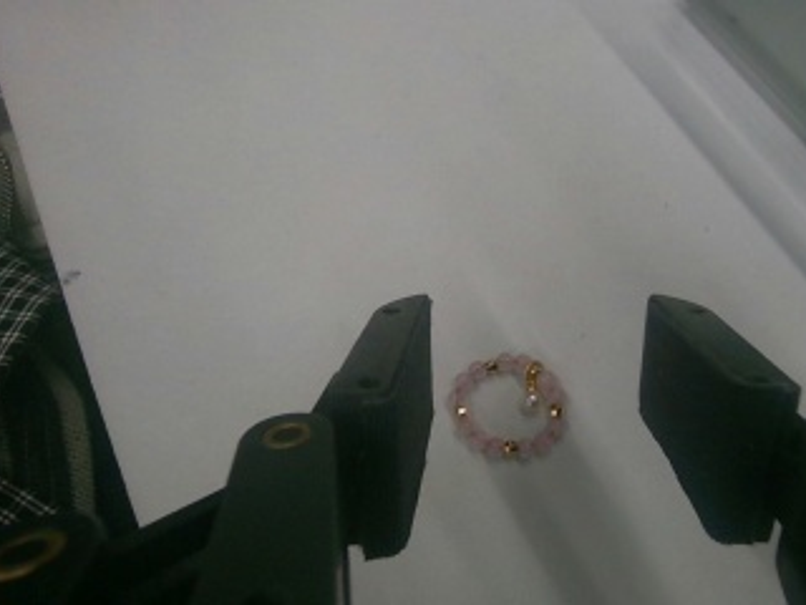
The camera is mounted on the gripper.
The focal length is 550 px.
Is the small pinkish beaded trinket at (545, 397) small enough across to fit a 70 millimeters opening?
=> Yes
